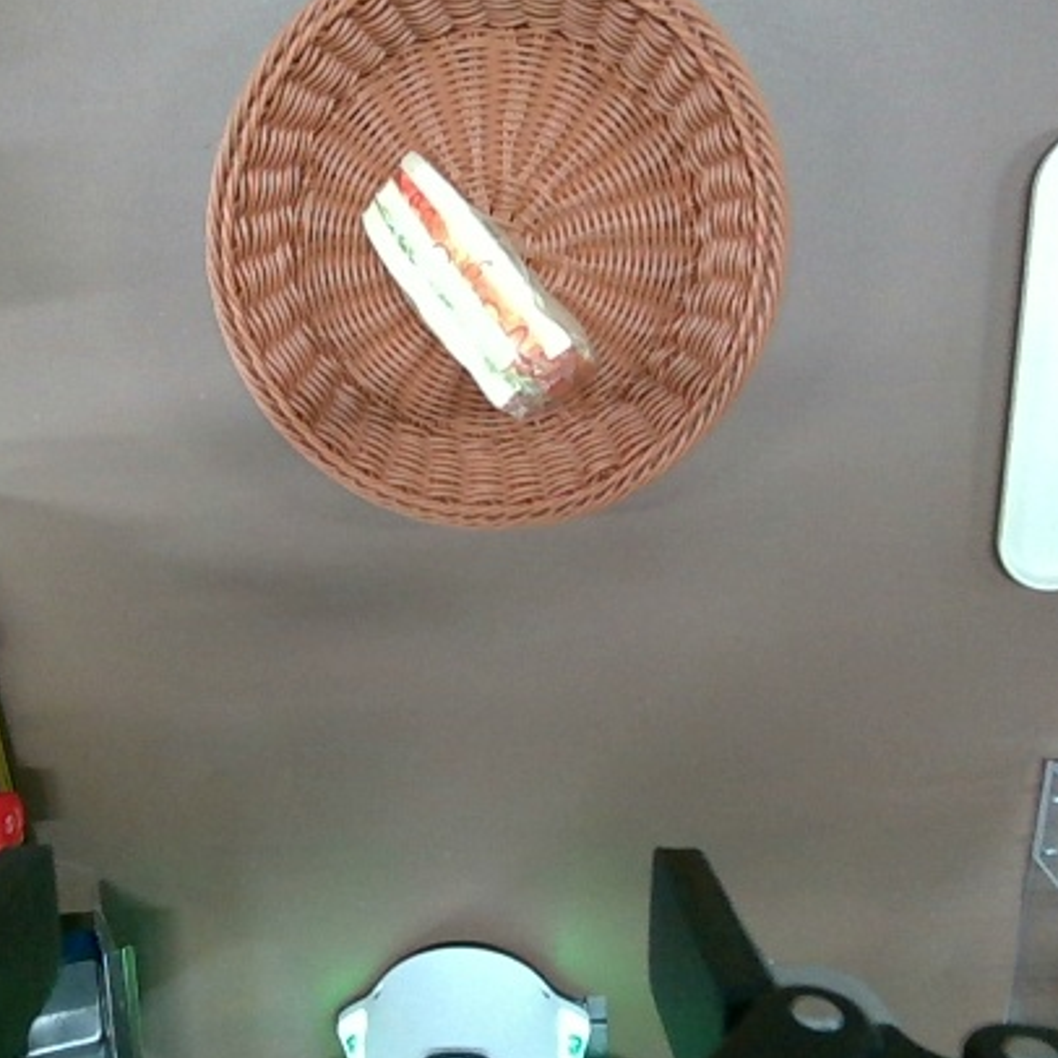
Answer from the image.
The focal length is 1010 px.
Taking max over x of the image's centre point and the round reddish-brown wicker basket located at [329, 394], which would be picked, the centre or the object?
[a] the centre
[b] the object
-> a
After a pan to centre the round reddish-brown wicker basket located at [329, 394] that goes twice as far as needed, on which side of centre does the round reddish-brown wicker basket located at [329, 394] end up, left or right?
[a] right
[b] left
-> a
